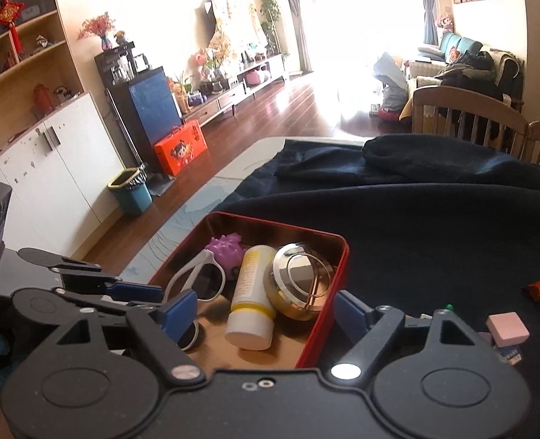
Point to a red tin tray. (x=319, y=328)
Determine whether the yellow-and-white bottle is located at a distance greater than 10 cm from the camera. yep
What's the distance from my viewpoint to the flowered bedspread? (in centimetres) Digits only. not in view
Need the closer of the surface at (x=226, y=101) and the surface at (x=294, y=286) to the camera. surface at (x=294, y=286)
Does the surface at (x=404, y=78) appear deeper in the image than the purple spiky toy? yep
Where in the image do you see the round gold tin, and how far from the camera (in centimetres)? (x=302, y=280), 24.6 cm
